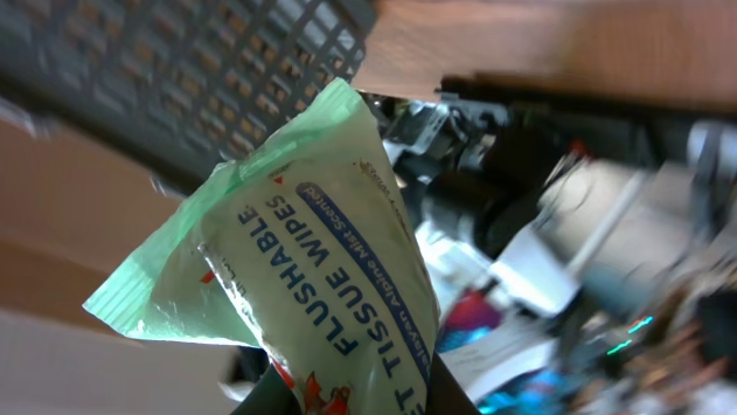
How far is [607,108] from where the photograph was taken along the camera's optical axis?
0.304m

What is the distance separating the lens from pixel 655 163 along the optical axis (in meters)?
0.299

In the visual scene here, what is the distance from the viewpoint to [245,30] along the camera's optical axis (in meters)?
0.337

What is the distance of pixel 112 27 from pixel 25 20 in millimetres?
49

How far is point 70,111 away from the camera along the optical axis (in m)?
0.274

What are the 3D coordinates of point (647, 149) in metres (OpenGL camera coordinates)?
(0.215, 0.045, -0.292)

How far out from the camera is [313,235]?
77 mm

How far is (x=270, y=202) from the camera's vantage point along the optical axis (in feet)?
0.267

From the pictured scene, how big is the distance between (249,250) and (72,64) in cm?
29.1

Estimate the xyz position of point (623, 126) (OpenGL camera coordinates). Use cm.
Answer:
(19.4, 6.2, -28.9)

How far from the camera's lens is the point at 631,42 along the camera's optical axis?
25.0 centimetres

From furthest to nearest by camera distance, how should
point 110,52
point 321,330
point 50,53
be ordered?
1. point 110,52
2. point 50,53
3. point 321,330

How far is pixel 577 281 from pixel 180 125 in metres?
0.478

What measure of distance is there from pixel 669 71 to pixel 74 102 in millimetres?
418

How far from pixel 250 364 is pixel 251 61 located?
0.263 m

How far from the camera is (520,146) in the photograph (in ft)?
1.121

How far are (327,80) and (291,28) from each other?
0.064 metres

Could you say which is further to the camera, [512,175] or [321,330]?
[512,175]

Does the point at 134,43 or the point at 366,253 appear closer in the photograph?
the point at 366,253

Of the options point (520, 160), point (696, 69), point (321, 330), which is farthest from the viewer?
point (520, 160)

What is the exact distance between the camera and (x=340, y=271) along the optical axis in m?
0.074

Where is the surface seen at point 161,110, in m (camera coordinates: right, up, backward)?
(-0.173, 0.081, -0.313)
